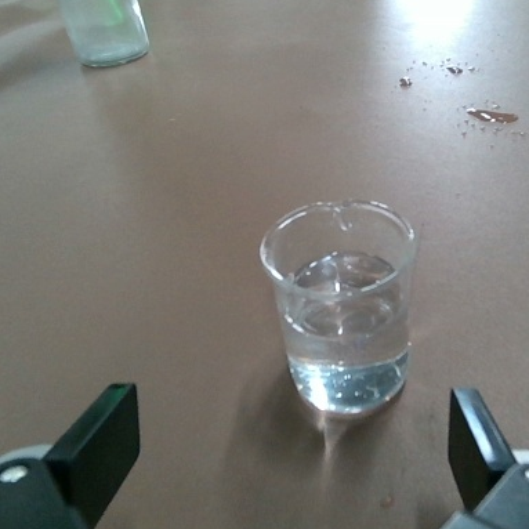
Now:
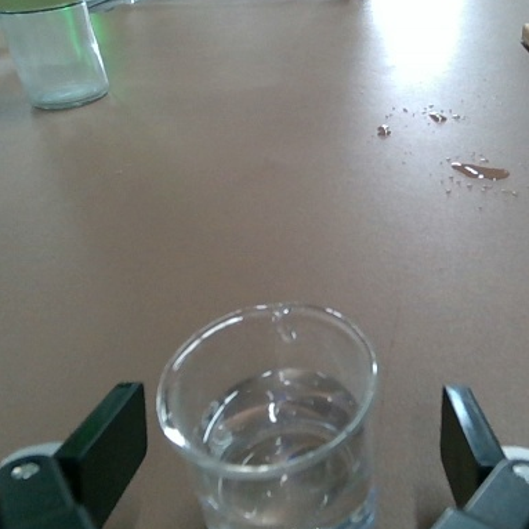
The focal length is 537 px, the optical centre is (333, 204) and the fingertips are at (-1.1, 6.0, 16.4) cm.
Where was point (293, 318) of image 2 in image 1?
[349, 212]
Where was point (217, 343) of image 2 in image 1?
[293, 228]
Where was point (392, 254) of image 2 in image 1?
[416, 183]
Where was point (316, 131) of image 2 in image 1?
[344, 83]
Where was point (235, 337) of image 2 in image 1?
[305, 226]
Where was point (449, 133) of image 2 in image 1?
[465, 83]
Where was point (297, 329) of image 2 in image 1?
[353, 220]
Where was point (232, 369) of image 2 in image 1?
[306, 249]
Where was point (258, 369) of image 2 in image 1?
[324, 252]
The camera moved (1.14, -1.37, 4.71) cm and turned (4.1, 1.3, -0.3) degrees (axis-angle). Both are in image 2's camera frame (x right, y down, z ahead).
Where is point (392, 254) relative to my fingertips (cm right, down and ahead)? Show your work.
Same point in image 1: (416, 183)
Lens distortion: small
With the camera's turn undone = (416, 183) rotated by (-4.1, -1.3, 0.3) degrees = (404, 222)
Disparity in y = 222 - 254 = -32 px
Pixels from centre = 222 - 204 = 18 px
Depth = (focal length · move down - pixels from centre · move ahead) / disparity = (537 · (-1.37) - 18 · 4.71) / (-32) = (-735.69 - 84.78) / (-32) = -820.47 / (-32) = 25.6 cm
Right of the camera = (x - centre x) · depth / focal length = (392 - 333) · 25.6 / 537 = 2.8 cm
Down from the camera = (y - centre y) · depth / focal length = (254 - 204) · 25.6 / 537 = 2.4 cm
From the fingertips = (right, down, depth) - fingertips = (2.8, 2.4, 25.6) - (-1.1, 6.0, 16.4) = (3.9, -3.6, 9.2) cm
Is that point where the fingertips would close? no
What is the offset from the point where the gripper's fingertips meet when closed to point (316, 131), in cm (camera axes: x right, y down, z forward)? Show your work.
Same point in image 1: (344, 83)
Lens distortion: small
With the camera's turn undone = (344, 83) rotated by (-4.1, -1.3, 0.3) degrees = (332, 123)
Disparity in x = 332 - 316 = 16 px
Pixels from centre = 332 - 333 = -1 px
Depth = (focal length · move right - pixels from centre · move ahead) / disparity = (537 · 1.14 - (-1) · 4.71) / 16 = (612.18 - (-4.71)) / 16 = 616.89 / 16 = 38.6 cm
Right of the camera = (x - centre x) · depth / focal length = (316 - 333) · 38.6 / 537 = -1.2 cm
Down from the camera = (y - centre y) · depth / focal length = (131 - 204) · 38.6 / 537 = -5.2 cm
From the fingertips = (right, down, depth) - fingertips = (-1.2, -5.2, 38.6) - (-1.1, 6.0, 16.4) = (-0.1, -11.2, 22.2) cm
Is that point where the fingertips would close? no
